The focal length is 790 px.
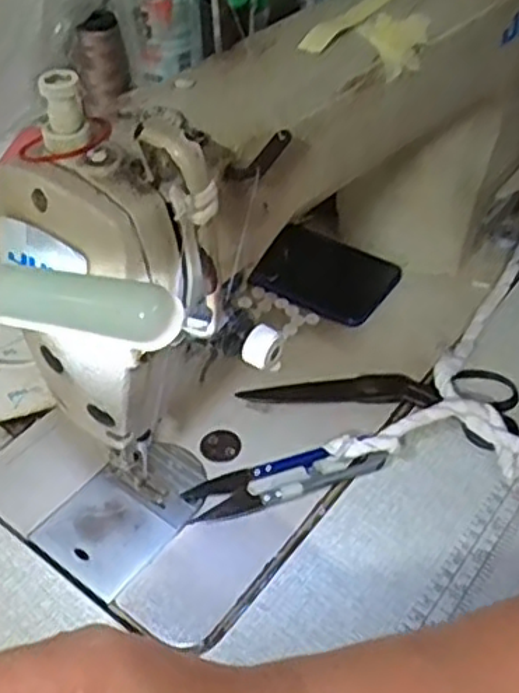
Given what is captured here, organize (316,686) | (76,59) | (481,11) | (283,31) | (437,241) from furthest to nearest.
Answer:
(76,59) → (437,241) → (481,11) → (283,31) → (316,686)

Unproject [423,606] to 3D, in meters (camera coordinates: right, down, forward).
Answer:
(0.083, 0.132, 0.413)

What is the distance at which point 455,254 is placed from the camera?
586 mm

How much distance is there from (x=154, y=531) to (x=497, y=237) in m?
0.367

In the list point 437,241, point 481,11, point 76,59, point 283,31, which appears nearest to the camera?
point 283,31

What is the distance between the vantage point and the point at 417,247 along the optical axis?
1.906 feet

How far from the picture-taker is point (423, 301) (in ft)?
1.921

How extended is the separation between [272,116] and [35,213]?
11.2 centimetres

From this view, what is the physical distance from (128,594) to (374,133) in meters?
0.272

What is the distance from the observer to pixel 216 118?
33.9 cm

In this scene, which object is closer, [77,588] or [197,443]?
[77,588]

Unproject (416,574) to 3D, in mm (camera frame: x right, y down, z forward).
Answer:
(83, 120, 427)

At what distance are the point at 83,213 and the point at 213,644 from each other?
0.747ft

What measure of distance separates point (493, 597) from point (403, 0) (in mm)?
323

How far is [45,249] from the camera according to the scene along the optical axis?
0.313 meters

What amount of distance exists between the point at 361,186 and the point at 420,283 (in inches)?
3.34

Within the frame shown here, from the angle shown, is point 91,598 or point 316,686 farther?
point 91,598

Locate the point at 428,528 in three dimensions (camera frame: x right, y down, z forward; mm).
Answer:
(94, 101, 448)

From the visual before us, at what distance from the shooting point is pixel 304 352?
21.36 inches

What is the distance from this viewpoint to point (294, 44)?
1.253 ft

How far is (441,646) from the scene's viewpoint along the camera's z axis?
0.309 meters

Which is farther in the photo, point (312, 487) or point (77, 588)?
point (312, 487)

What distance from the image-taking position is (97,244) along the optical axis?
0.983 ft
